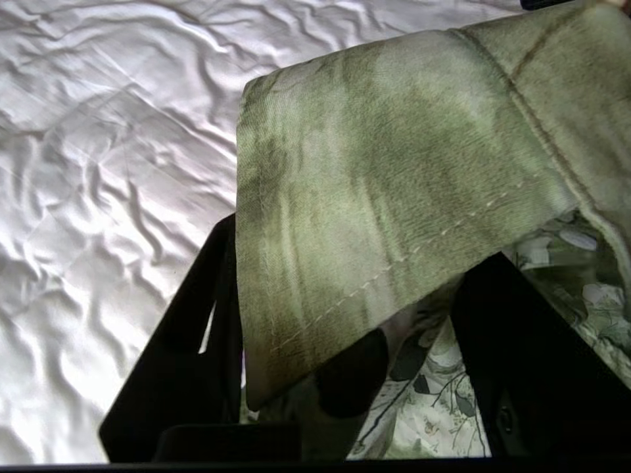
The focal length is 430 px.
Question: Is the spot at (x=163, y=62) more than 1.2 m from where the picture was taken? True or false?
Answer: False

Question: Camera distance of the spot at (x=20, y=273)? [metres]
Answer: 0.468

Question: Taking depth into account, what's the distance between the spot at (x=47, y=119) and the spot at (x=202, y=69)? [metres]
Answer: 0.217

